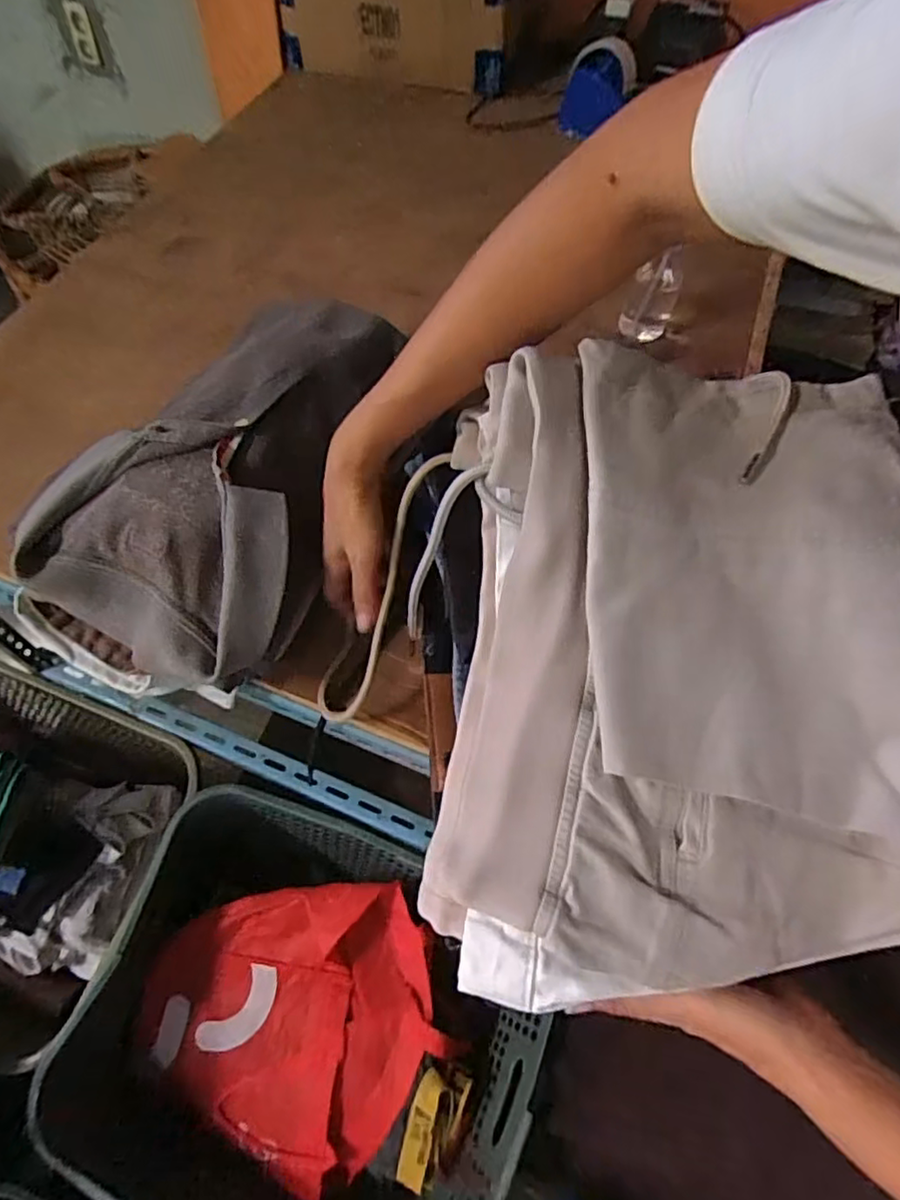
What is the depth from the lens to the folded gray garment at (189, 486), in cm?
50.3
